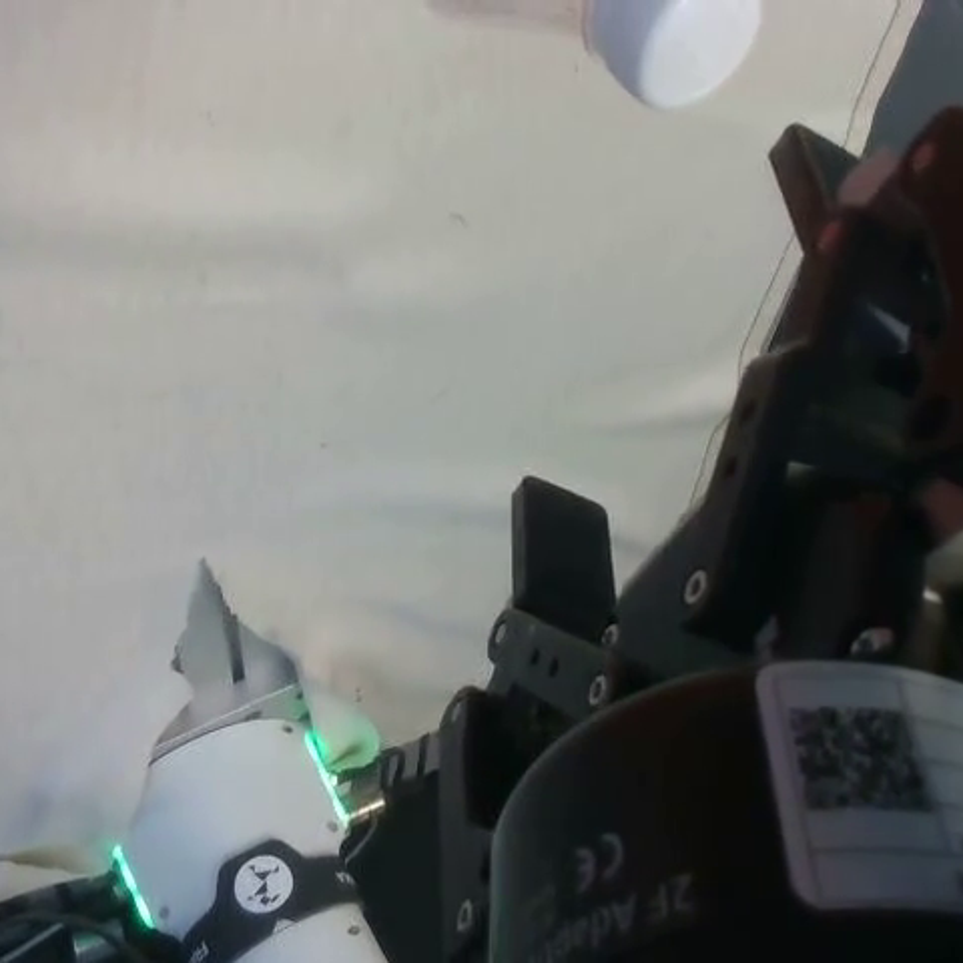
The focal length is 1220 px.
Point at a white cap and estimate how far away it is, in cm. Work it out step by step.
Location: (669, 41)
Opposite edges: (598, 55), (745, 55)
Apparent size = 745 - 598 = 147 px
Physical size ≈ 3.0 cm
Depth = focal length · physical size / apparent size = 1220 · 3.0 / 147 = 24.9 cm
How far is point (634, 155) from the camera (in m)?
0.64
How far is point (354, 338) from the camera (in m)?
0.63
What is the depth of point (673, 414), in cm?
88.1
